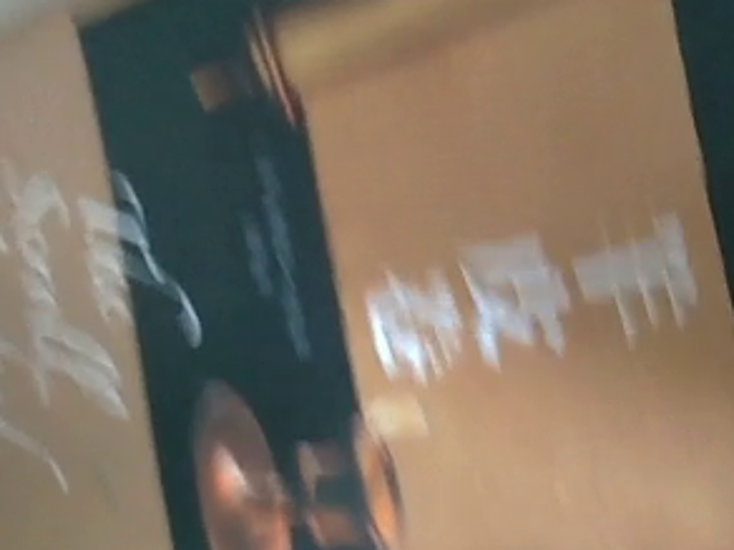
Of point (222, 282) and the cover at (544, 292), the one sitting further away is point (222, 282).
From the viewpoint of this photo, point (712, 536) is 5.0 in away.
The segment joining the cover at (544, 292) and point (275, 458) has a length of 2.1 in.
